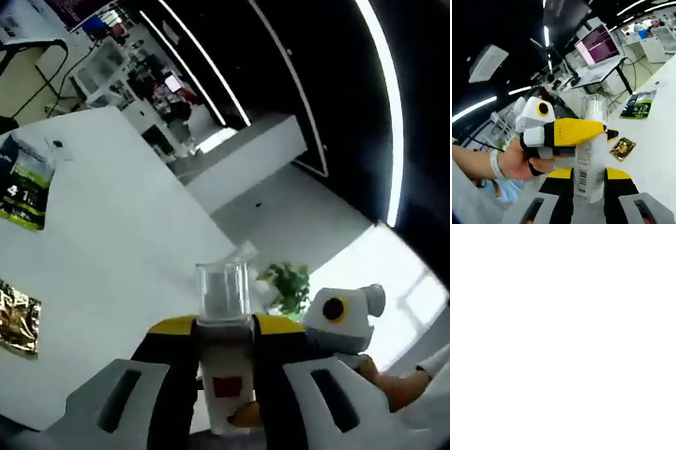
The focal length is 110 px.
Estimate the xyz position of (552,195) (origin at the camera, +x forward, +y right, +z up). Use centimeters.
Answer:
(5.4, -1.1, -5.4)

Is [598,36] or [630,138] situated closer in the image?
[630,138]

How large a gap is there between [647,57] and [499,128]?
6.08m

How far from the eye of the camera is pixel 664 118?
0.616 ft

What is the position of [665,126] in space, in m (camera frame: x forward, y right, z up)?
(0.172, 0.249, -0.033)

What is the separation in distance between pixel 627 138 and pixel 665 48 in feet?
6.56

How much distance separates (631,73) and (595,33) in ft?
7.88

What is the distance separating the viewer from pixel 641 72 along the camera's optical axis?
1905 mm

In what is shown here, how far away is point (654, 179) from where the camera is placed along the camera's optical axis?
11.5cm

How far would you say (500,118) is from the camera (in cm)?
432.7

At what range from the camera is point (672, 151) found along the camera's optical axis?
0.391ft

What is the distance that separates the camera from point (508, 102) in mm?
5058

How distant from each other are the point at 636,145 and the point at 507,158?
291mm

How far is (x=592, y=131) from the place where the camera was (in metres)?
0.09

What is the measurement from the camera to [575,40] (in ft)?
13.96

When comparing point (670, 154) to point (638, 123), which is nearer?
point (670, 154)

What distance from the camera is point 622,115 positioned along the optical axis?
333 millimetres

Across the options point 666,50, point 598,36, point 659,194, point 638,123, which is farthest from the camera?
point 666,50

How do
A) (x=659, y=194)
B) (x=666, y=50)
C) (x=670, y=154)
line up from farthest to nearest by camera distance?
(x=666, y=50) → (x=670, y=154) → (x=659, y=194)

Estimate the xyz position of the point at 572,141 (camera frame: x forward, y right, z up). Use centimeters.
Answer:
(9.1, 0.7, -2.6)

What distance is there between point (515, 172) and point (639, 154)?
27.4 cm

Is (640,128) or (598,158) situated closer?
(598,158)

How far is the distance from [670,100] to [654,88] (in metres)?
0.11
